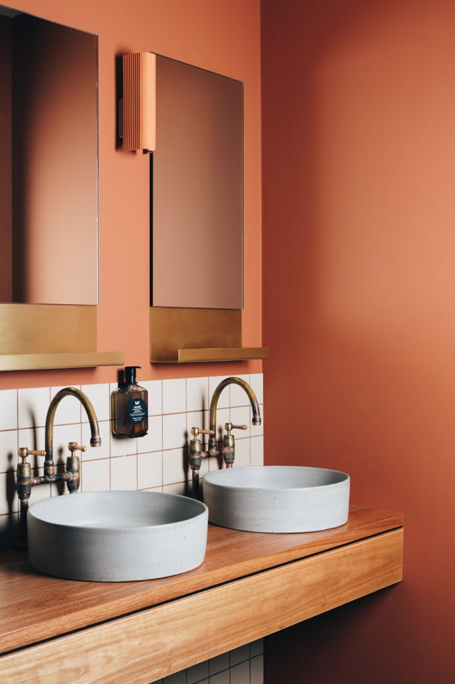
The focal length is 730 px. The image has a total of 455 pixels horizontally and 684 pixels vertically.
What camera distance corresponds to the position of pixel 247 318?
2.62 m

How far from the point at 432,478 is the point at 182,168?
4.07 ft

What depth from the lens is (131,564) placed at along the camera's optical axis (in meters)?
1.58

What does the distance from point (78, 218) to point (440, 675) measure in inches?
66.2

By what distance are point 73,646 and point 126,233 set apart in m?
1.21

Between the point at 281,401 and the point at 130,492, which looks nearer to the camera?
the point at 130,492

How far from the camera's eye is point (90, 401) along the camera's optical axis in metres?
2.04

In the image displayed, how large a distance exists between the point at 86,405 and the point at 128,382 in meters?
0.27

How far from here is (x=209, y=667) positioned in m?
2.39

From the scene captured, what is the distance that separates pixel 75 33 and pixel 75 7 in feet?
0.26

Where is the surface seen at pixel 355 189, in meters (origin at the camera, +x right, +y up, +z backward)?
(0.42, 0.50, -2.38)

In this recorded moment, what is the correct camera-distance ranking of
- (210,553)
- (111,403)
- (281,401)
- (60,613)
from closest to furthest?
(60,613), (210,553), (111,403), (281,401)

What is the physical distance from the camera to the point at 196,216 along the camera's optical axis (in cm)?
241

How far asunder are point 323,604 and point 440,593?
43 centimetres

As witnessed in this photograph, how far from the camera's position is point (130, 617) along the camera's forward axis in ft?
4.89

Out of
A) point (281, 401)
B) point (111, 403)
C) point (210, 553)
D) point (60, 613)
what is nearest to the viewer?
point (60, 613)

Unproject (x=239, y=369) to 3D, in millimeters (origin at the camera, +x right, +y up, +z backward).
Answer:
(41, -97, -2579)

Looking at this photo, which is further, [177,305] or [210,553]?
[177,305]

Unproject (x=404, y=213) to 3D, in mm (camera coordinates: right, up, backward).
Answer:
(546, 395, -2248)

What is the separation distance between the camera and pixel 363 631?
2.33m

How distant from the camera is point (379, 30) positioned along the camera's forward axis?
231cm

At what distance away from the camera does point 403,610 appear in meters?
2.24

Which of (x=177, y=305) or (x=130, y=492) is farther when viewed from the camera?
(x=177, y=305)
